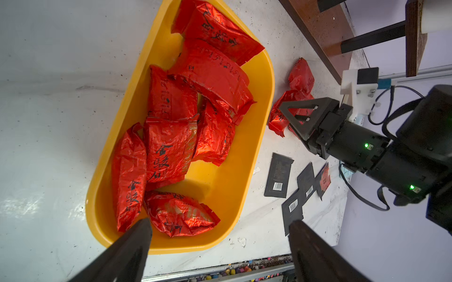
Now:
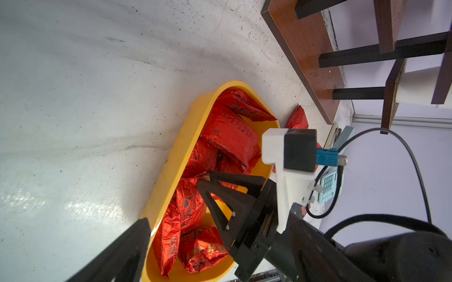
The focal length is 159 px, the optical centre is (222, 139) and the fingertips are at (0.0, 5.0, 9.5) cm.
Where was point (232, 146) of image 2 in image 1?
[213, 85]
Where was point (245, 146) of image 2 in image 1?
[231, 86]
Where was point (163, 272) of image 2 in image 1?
[119, 226]
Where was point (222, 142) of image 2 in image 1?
[199, 79]
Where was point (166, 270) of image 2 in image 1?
[124, 225]
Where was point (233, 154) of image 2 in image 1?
[216, 95]
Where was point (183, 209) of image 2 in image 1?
[158, 156]
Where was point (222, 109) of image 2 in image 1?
[196, 43]
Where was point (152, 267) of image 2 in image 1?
[104, 213]
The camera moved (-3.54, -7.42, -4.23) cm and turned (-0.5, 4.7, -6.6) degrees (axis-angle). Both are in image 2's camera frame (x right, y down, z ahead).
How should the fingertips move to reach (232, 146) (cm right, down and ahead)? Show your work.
In image 1: (213, 85)
Lens distortion: small
With the camera's turn undone = (213, 85) rotated by (0.5, -4.7, 6.6) degrees = (206, 82)
Disparity in y = 82 − 146 = -64 px
Pixels from centre = 82 − 139 = -57 px
Depth = (focal length × move down − pixels from centre × move ahead) ÷ disparity = (159 × (-7.42) − (-57) × (-4.23)) ÷ (-64) = (-1179.78 − 241.11) ÷ (-64) = -1420.89 ÷ (-64) = 22.2 cm
Right of the camera = (x − centre x) × depth ÷ focal length = (232 − 222) × 22.2 ÷ 159 = 1.4 cm
Down from the camera = (y − centre y) × depth ÷ focal length = (146 − 139) × 22.2 ÷ 159 = 1.0 cm
From the fingertips = (right, down, depth) − fingertips = (1.4, 1.0, 22.2) − (0.0, 5.0, 9.5) = (1.4, -4.0, 12.7) cm
If I closed now, would that point be between the fingertips? no
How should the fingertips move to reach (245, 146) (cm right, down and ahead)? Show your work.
In image 1: (231, 86)
Lens distortion: small
With the camera's turn undone = (231, 86) rotated by (0.5, -4.7, 6.6) degrees = (224, 85)
Disparity in y = 85 − 146 = -61 px
Pixels from centre = 85 − 139 = -54 px
Depth = (focal length × move down − pixels from centre × move ahead) ÷ disparity = (159 × (-7.42) − (-54) × (-4.23)) ÷ (-61) = (-1179.78 − 228.42) ÷ (-61) = -1408.2 ÷ (-61) = 23.1 cm
Right of the camera = (x − centre x) × depth ÷ focal length = (245 − 222) × 23.1 ÷ 159 = 3.3 cm
Down from the camera = (y − centre y) × depth ÷ focal length = (146 − 139) × 23.1 ÷ 159 = 1.0 cm
From the fingertips = (right, down, depth) − fingertips = (3.3, 1.0, 23.1) − (0.0, 5.0, 9.5) = (3.3, -4.0, 13.6) cm
If I closed now, would that point be between the fingertips? no
